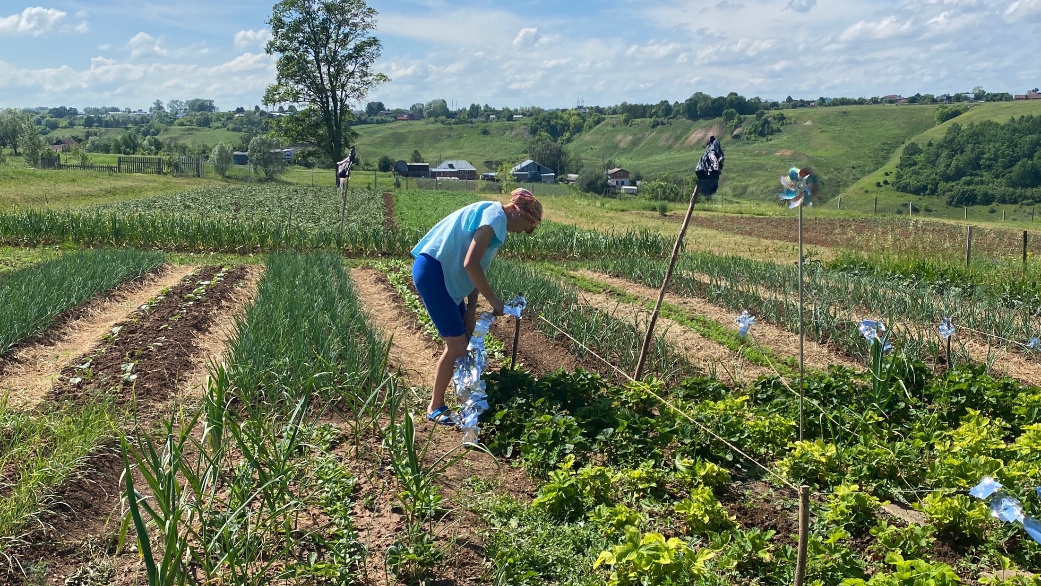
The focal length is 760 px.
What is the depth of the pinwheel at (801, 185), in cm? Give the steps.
Opposite edges: (791, 166), (791, 209)
Actual span: about 25.1 cm
Span in pixels = 209 - 166 = 43 px
Depth = focal length * actual span / span in pixels = 760 * 25.1 / 43 = 443.6 cm
